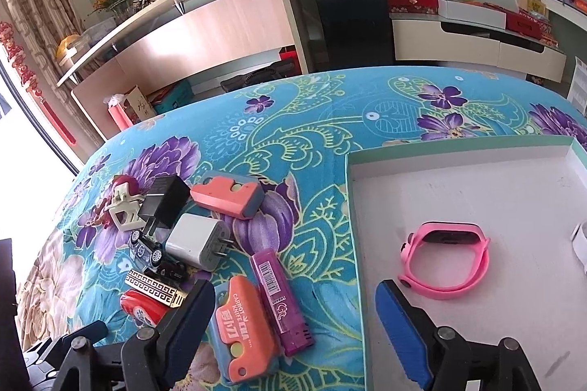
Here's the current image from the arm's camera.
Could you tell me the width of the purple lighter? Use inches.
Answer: 0.8in
